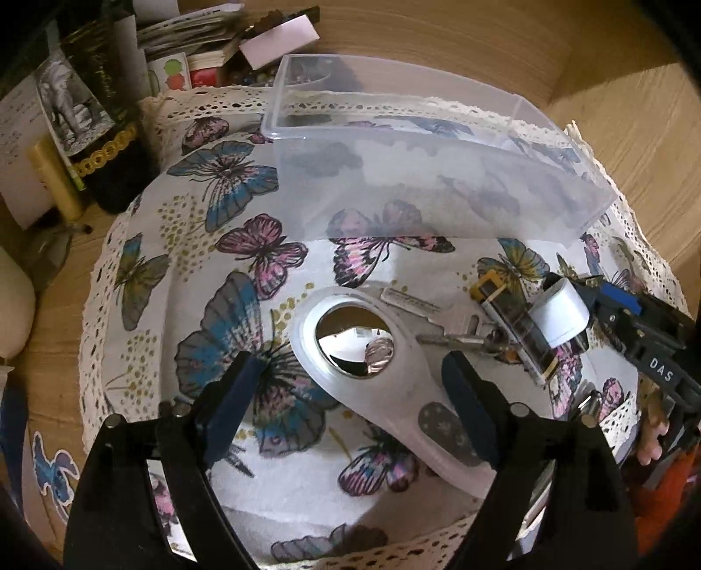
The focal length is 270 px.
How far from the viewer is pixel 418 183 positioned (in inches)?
4.89

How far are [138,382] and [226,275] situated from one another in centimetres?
7.7

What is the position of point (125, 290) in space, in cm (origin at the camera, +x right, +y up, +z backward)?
(-13.9, -0.5, -12.4)

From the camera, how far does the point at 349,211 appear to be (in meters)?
0.139

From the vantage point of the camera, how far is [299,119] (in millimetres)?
221

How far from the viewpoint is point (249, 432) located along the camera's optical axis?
0.102 m

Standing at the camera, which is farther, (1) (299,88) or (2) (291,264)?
(1) (299,88)

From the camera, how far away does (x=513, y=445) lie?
0.052 m

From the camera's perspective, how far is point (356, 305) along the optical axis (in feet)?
0.345

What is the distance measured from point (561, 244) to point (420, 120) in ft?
0.652

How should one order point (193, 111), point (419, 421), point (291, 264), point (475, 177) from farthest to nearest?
1. point (193, 111)
2. point (291, 264)
3. point (475, 177)
4. point (419, 421)

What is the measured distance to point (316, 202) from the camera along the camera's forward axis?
0.129 m

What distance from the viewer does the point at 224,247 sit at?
0.146 m

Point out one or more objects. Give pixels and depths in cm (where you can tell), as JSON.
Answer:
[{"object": "butterfly cloth", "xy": [219, 197], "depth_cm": 16.3}, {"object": "clear plastic bin", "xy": [438, 176]}, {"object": "shiny round inset", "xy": [363, 351], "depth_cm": 10.0}, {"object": "white plug adapter", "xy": [563, 314], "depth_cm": 12.2}]

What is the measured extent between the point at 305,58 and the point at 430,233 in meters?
0.182

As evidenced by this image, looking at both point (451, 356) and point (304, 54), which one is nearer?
point (451, 356)

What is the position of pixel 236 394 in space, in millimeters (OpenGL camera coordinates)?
(-40, -39, -82)

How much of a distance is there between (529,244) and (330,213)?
161 mm
